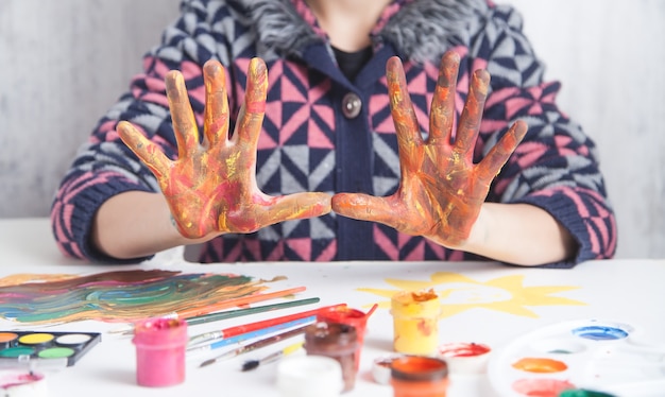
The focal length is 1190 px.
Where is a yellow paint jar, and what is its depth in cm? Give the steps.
Location: (415, 322)
Opposite edges: (415, 291), (416, 354)
Apparent size = √((416 − 415)² + (354 − 291)²) = 63 px
Real size ≈ 4.4 cm
Distance from the camera = focal length × real size ÷ apparent size = 1190 × 4.4 ÷ 63 = 83.1 cm
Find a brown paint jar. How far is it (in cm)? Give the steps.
Location: (335, 347)
Opposite edges: (316, 323), (355, 383)
Apparent size = √((355 − 316)² + (383 − 323)²) = 72 px
Real size ≈ 4.7 cm
Distance from the camera = focal length × real size ÷ apparent size = 1190 × 4.7 ÷ 72 = 77.7 cm
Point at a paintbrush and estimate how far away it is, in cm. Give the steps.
Location: (227, 314)
Opposite edges: (108, 331), (319, 299)
Apparent size = √((319 − 108)² + (331 − 299)²) = 213 px
Real size ≈ 16.3 cm
Distance from the camera = focal length × real size ÷ apparent size = 1190 × 16.3 ÷ 213 = 91.1 cm
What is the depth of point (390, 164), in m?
1.280
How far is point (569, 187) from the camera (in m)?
1.183
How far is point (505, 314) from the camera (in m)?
0.928
